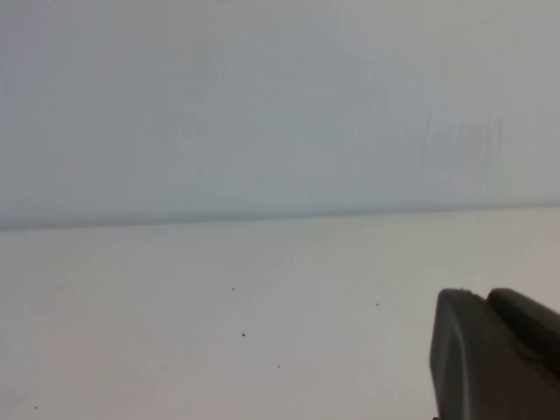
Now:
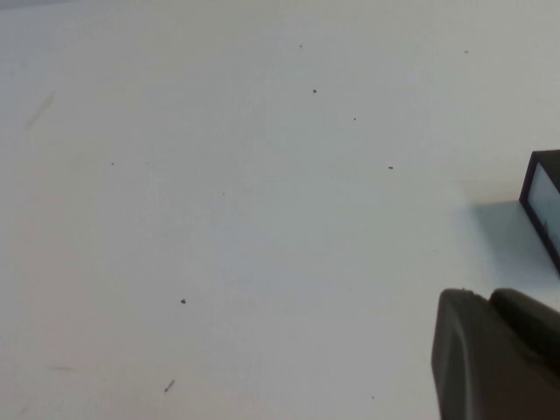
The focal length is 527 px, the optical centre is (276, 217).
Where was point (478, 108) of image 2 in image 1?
[393, 378]
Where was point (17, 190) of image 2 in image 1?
out of view
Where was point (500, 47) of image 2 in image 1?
[409, 320]
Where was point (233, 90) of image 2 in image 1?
[173, 346]
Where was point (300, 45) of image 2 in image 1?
[238, 305]
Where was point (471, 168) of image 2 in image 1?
out of view
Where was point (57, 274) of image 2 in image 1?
out of view
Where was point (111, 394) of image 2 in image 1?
out of view
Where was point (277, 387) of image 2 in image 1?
out of view
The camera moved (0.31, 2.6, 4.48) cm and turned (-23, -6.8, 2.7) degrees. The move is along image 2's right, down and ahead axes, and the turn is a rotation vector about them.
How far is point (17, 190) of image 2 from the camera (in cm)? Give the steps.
Match in image 1: out of view, so can't triangulate
Depth ≈ 34.6 cm
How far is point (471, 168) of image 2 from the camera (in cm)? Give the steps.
Match in image 1: out of view, so can't triangulate
Depth ≈ 31.1 cm
